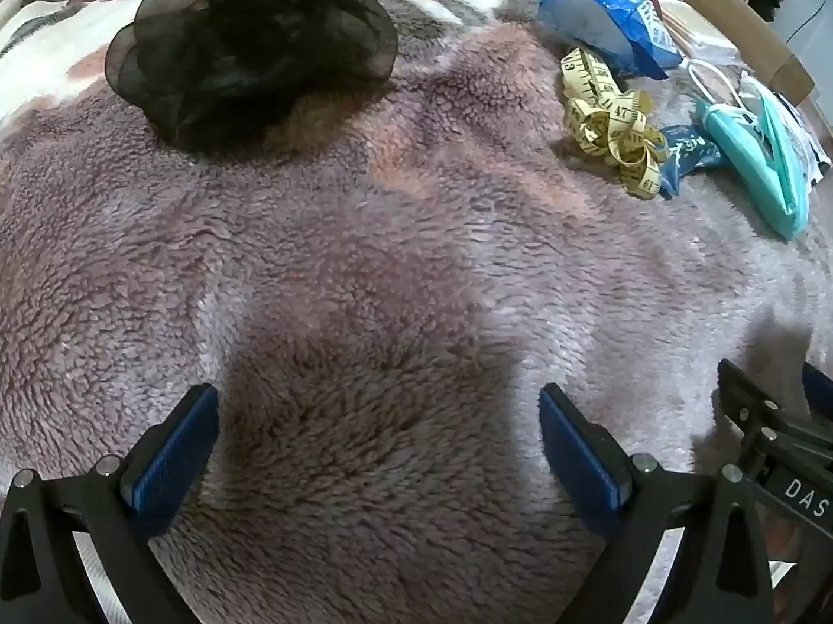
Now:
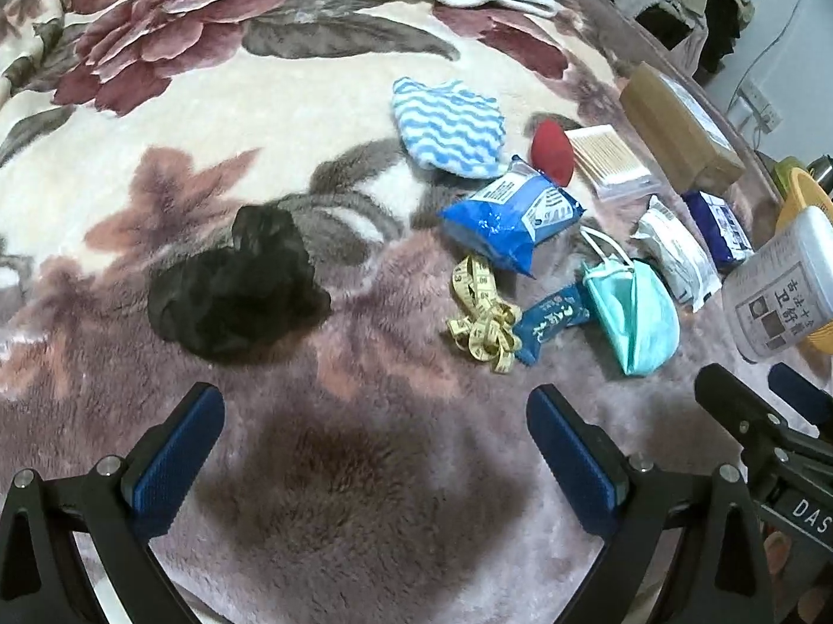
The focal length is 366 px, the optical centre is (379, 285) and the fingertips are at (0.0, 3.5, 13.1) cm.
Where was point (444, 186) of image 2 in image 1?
out of view
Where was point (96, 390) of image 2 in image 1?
[18, 207]
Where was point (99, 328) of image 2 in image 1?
[53, 142]
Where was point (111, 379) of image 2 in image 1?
[42, 188]
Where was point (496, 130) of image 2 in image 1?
out of view
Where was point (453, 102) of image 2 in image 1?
out of view
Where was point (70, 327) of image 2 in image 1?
[18, 151]
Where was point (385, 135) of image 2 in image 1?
out of view
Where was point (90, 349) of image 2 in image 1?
[32, 163]
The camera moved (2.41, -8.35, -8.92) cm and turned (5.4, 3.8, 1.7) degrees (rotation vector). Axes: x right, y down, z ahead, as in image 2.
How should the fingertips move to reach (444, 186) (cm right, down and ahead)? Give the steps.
Same point in image 1: out of view, so can't triangulate
Depth ≈ 25.9 cm
Right of the camera ≈ 4.8 cm
Down from the camera ≈ -7.3 cm
From the fingertips = (right, down, depth) − fingertips = (4.8, -7.3, 25.9) − (0.0, 3.5, 13.1) = (4.8, -10.8, 12.8) cm
Would closing now pinch that exact spot? no
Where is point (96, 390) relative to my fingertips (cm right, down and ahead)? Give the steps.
Same point in image 1: (18, 207)
Lens distortion: too large to triangulate
Depth ≈ 17.3 cm
Right of the camera ≈ -17.9 cm
Down from the camera ≈ 6.7 cm
From the fingertips = (right, down, depth) − fingertips = (-17.9, 6.7, 17.3) − (0.0, 3.5, 13.1) = (-17.9, 3.2, 4.2) cm
Would closing now pinch that exact spot? no
